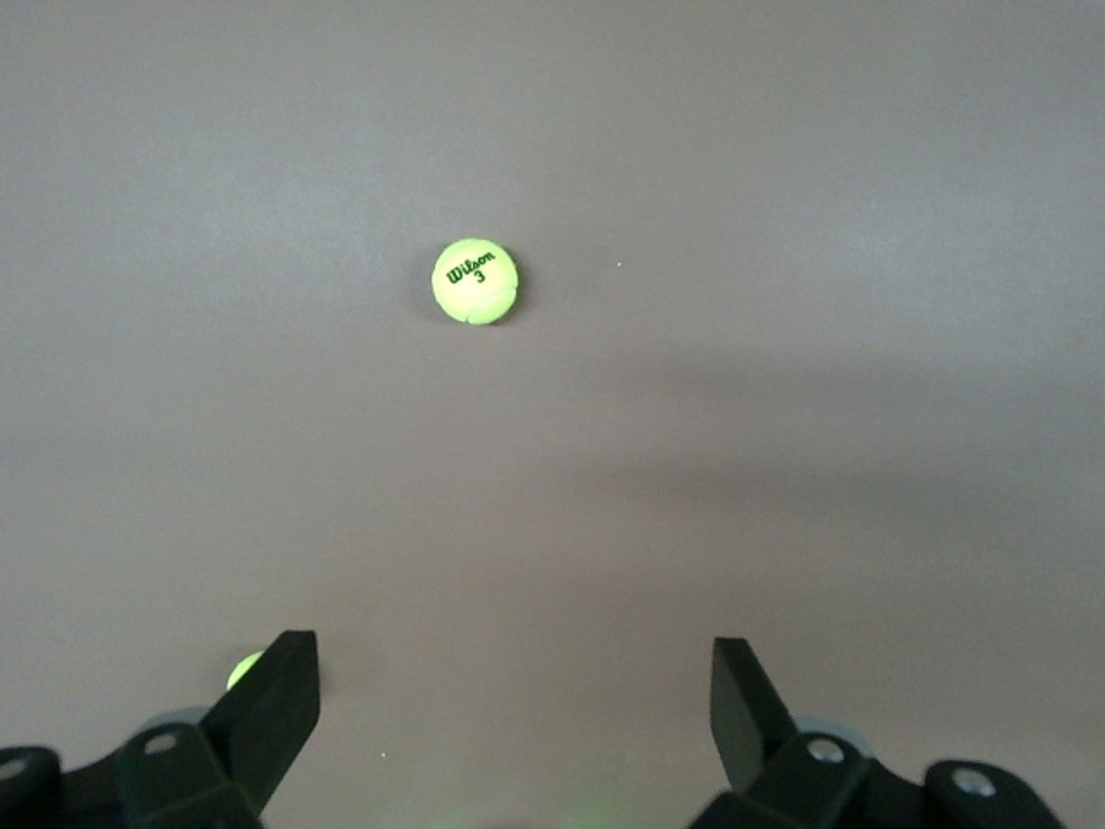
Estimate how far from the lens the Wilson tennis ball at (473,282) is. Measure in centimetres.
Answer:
roughly 52.0 cm
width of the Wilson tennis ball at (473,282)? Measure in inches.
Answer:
roughly 2.8 in
